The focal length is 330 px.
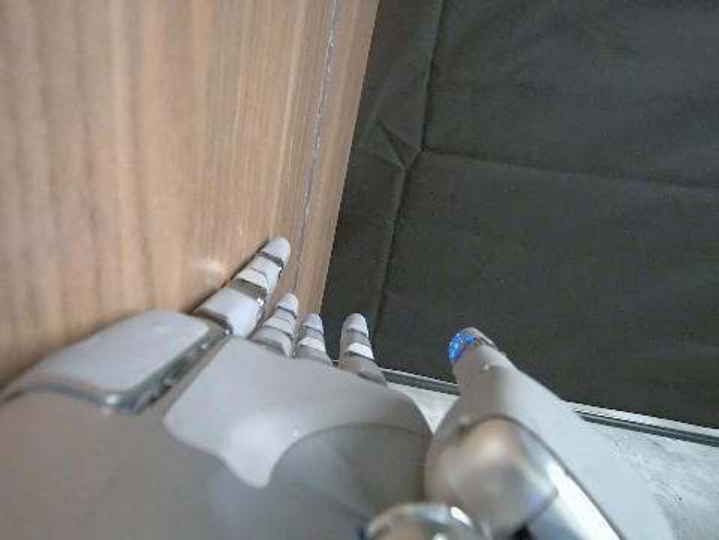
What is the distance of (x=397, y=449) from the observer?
0.208ft

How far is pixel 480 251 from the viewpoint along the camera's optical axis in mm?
548

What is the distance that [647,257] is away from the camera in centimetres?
50.9

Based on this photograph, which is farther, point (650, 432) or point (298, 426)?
point (650, 432)

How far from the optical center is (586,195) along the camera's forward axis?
19.65 inches

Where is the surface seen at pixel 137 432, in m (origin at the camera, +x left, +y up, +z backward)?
(0.036, -0.024, -0.051)

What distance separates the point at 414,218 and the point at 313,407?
0.504 metres

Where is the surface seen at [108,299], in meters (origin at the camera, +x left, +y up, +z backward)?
(0.056, -0.006, -0.071)

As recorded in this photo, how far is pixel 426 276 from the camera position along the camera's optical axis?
575 mm

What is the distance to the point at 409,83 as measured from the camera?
0.490m

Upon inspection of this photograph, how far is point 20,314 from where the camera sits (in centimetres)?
5.3

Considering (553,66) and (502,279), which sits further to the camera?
(502,279)

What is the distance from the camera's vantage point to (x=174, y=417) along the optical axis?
0.055 metres

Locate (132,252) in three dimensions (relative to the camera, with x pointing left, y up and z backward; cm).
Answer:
(5.3, 0.4, -7.5)

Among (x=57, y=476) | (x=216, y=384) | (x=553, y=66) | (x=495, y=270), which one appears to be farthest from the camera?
(x=495, y=270)

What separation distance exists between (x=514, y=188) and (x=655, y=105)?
178 mm

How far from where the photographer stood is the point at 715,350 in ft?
1.741

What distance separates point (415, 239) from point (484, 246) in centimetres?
10.8

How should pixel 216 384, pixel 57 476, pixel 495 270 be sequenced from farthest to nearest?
pixel 495 270 > pixel 216 384 > pixel 57 476

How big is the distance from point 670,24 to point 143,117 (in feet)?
1.956

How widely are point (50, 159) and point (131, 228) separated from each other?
2.3 cm

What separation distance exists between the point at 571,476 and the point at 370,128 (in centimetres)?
52.0

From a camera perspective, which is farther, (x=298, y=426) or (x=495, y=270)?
(x=495, y=270)
